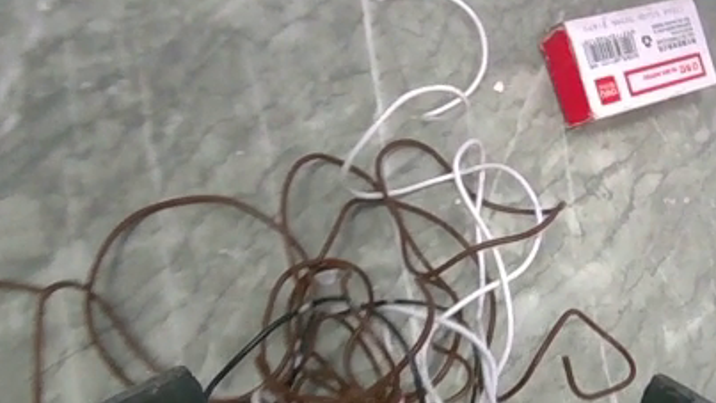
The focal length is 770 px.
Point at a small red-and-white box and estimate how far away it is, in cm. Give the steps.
Position in the image: (626, 57)
Endpoints: (614, 13), (641, 105)
Apparent size = √((641 - 614)² + (105 - 13)²) = 96 px
Physical size ≈ 3.6 cm
Distance = focal length · physical size / apparent size = 770 · 3.6 / 96 = 28.9 cm
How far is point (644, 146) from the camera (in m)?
0.311
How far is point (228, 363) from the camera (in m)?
0.227
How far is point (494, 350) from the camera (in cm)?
27.0
